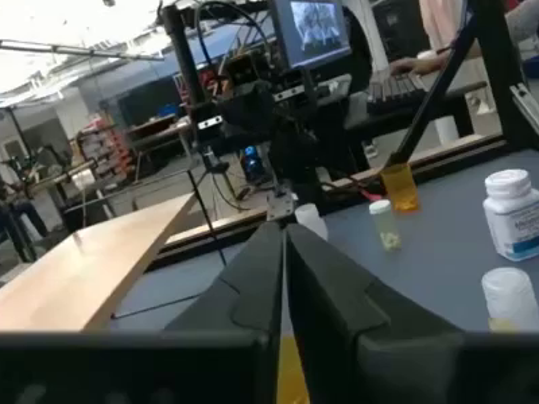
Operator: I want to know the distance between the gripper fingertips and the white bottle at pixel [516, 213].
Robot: 417mm
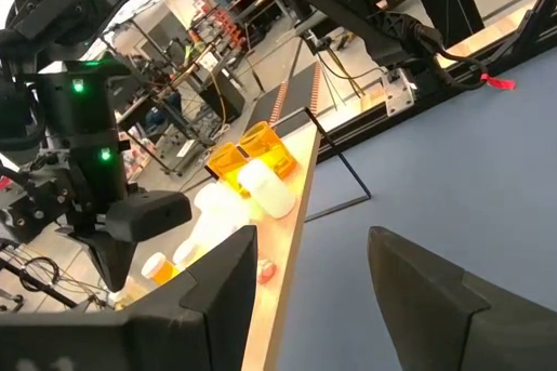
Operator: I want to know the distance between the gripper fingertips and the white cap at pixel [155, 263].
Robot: 274mm
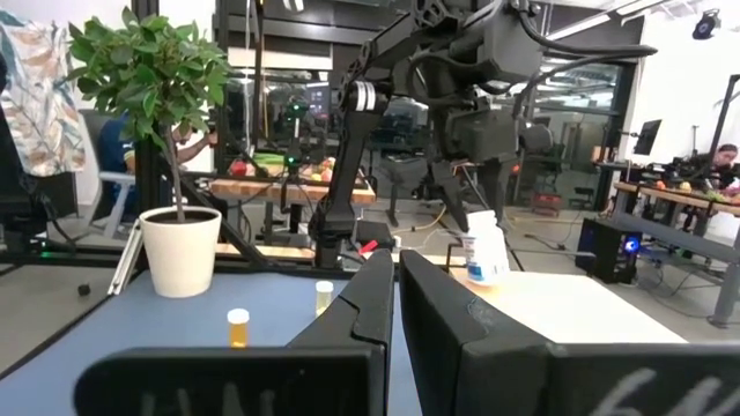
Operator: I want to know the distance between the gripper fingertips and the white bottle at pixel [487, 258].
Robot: 344mm
